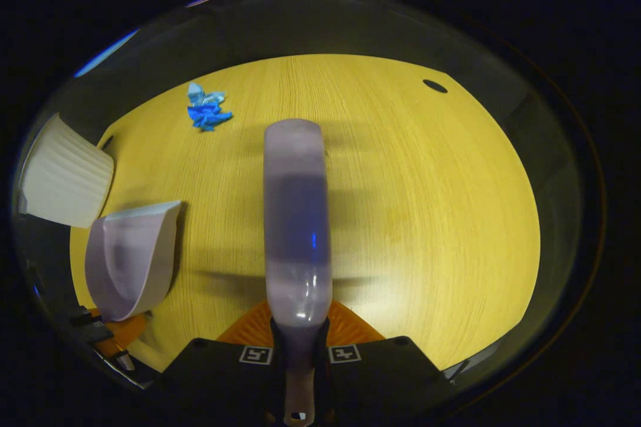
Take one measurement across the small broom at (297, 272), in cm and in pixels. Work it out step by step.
Actual span ≈ 3.8 cm
Opposite edges: (265, 273), (330, 272)
Span in pixels = sqrt((330 - 265)^2 + (273 - 272)^2) = 65 px
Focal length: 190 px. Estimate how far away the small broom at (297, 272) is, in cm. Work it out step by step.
Depth = focal length * actual span / span in pixels = 190 * 3.8 / 65 = 11.1 cm
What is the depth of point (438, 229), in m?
0.15
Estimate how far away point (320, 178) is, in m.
0.11
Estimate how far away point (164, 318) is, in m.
0.17
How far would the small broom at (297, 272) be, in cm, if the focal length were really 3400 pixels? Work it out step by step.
Depth = focal length * actual span / span in pixels = 3400 * 3.8 / 65 = 198.8 cm
